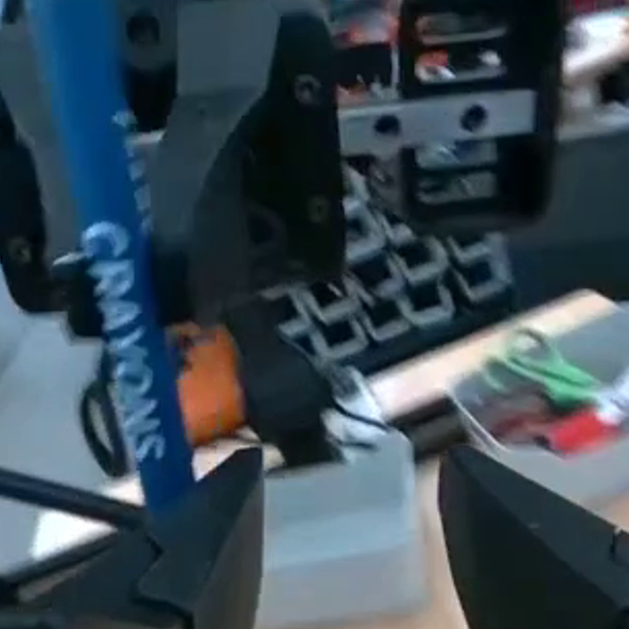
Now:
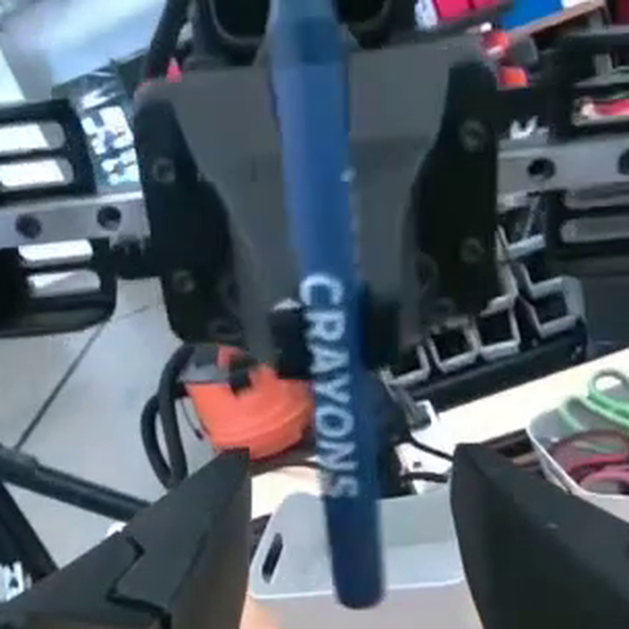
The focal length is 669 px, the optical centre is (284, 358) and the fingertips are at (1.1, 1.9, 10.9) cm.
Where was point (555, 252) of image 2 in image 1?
[415, 212]
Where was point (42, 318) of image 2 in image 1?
out of view
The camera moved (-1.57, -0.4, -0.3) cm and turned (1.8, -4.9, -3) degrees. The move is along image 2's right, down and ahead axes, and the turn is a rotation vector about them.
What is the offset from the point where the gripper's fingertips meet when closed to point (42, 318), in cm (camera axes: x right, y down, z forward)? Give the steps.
Same point in image 1: out of view, so can't triangulate
Depth: about 17.7 cm
Right of the camera = (x - centre x) * depth / focal length = (42 - 284) * 17.7 / 669 = -6.4 cm
Down from the camera = (y - centre y) * depth / focal length = (318 - 358) * 17.7 / 669 = -1.1 cm
From the fingertips = (right, down, depth) - fingertips = (-6.4, -1.1, 17.7) - (1.1, 1.9, 10.9) = (-7.5, -3.0, 6.8) cm
Between the fingers? no
